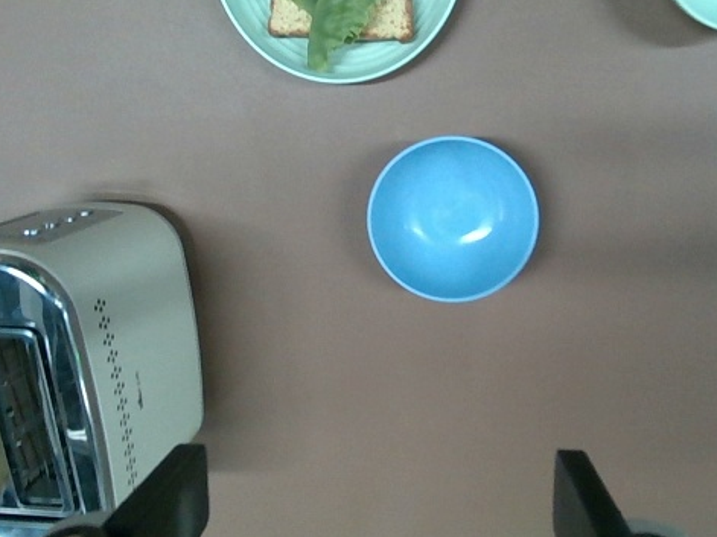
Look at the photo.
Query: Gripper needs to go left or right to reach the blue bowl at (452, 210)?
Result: right
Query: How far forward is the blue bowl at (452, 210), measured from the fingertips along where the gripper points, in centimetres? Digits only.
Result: 34.7
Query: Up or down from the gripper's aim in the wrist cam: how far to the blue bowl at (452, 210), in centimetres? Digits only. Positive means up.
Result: 7.3
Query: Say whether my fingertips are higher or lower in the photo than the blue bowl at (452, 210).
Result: lower
